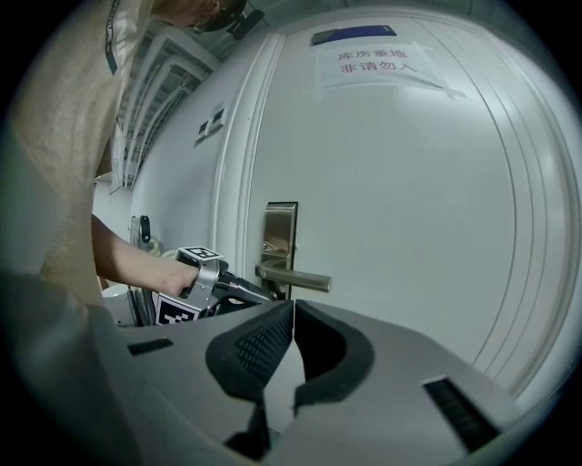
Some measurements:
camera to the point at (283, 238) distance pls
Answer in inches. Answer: The depth is 10.5 inches.
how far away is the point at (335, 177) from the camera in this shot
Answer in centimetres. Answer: Depth: 23.0 centimetres.
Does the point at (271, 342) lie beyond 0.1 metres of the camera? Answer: no
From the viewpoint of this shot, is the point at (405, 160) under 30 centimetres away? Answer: yes
